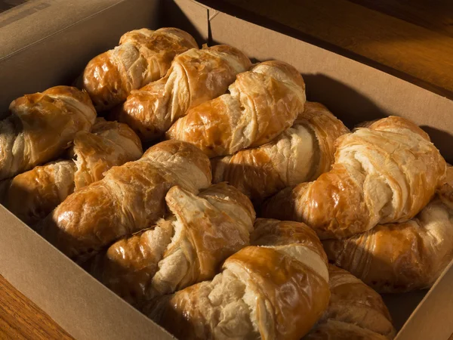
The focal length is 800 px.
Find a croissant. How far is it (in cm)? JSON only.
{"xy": [367, 181], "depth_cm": 55.6}
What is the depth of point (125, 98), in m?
0.672
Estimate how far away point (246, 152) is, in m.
0.614
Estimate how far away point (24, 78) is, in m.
0.672
